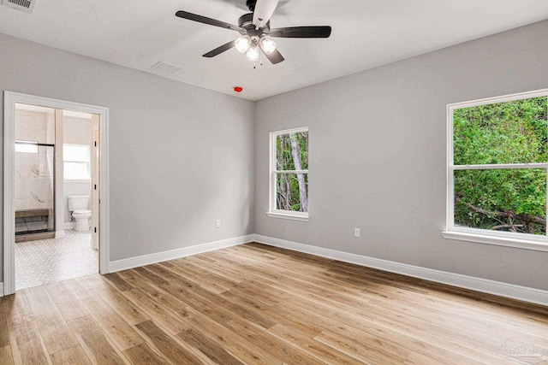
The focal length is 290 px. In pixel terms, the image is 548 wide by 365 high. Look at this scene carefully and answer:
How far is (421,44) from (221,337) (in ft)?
11.7

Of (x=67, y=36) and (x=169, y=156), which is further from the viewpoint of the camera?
(x=169, y=156)

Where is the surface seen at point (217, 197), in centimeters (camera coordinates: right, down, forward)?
(-97, 27, 495)

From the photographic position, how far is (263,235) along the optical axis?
540 centimetres

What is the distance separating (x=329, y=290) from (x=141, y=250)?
104 inches

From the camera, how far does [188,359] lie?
1.94 metres

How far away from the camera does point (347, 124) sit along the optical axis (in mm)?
4164

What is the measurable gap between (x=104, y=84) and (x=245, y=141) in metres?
2.44

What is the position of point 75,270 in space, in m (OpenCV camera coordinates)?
(-2.62, 1.16, 3.77)

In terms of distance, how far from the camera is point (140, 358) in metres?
1.95

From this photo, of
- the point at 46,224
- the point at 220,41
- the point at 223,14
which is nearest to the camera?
the point at 223,14

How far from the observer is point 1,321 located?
2.44 m

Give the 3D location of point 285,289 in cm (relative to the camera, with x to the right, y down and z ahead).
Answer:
(13, 119, 316)

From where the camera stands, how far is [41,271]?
3.71m

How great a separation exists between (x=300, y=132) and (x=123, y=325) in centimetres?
370

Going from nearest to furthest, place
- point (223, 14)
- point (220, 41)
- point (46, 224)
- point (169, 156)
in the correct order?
point (223, 14), point (220, 41), point (169, 156), point (46, 224)

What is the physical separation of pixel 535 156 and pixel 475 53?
1231 mm

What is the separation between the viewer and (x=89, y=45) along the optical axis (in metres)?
3.24

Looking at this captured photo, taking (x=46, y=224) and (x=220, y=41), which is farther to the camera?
(x=46, y=224)

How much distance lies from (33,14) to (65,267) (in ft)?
10.0

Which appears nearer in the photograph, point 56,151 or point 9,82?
point 9,82

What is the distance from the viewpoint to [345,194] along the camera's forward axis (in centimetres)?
419

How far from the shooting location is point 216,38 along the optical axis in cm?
309
